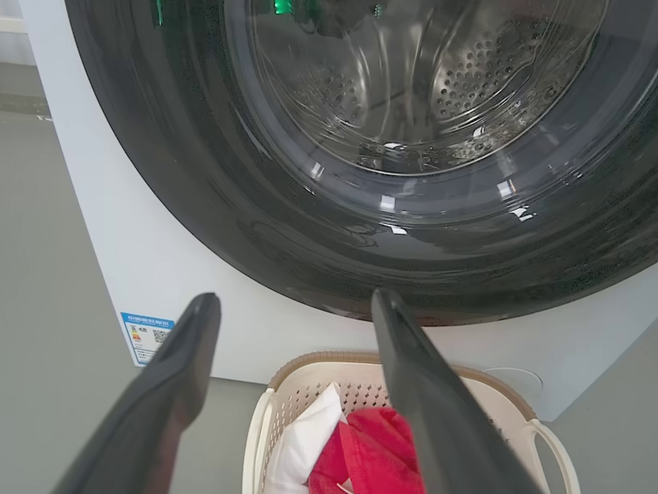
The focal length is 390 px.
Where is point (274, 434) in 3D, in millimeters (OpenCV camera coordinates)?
(-60, 207, 419)

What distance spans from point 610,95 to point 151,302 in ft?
1.60

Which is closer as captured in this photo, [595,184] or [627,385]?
[595,184]

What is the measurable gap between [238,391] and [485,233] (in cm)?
39.0

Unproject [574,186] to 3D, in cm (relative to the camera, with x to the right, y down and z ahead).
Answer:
(21.2, -5.2, 34.5)

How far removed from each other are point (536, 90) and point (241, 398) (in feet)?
1.62

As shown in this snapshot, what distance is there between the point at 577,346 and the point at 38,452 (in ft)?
2.05

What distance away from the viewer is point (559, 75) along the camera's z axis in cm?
31.6

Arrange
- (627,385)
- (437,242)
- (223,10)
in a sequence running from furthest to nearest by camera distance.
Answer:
(627,385) > (437,242) > (223,10)

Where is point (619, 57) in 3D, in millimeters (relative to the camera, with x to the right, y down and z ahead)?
(215, -141, 294)

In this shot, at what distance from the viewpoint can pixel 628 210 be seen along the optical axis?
0.33m

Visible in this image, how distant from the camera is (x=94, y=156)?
1.095ft

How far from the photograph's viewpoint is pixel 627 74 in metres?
0.30

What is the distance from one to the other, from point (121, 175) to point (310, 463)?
345 millimetres

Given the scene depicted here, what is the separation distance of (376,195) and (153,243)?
0.23 meters

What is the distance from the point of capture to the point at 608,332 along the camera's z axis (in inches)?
15.83

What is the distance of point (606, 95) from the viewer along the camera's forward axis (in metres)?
0.31

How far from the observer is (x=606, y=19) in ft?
0.93

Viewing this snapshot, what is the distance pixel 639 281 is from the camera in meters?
0.36

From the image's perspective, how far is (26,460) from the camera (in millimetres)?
415

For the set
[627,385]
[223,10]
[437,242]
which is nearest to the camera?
[223,10]

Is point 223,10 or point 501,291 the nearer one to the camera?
point 223,10
